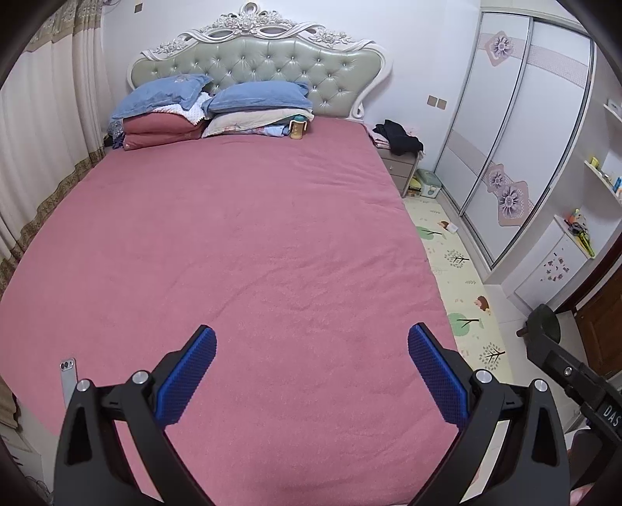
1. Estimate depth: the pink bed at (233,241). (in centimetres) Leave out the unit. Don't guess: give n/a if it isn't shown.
71.4
